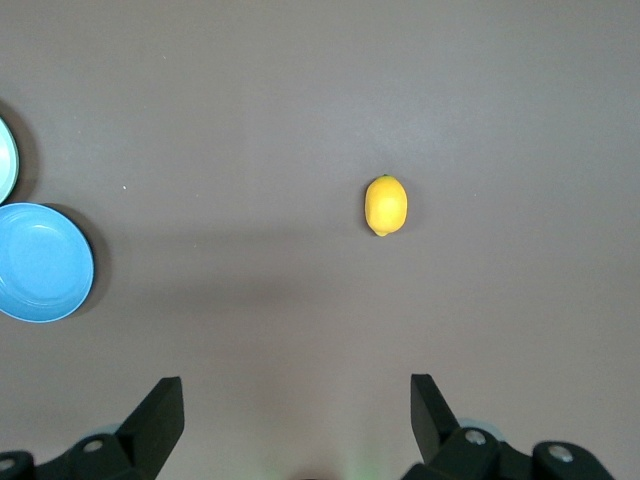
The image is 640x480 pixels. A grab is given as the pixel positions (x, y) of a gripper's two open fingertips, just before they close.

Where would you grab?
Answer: [[359, 205], [411, 206]]

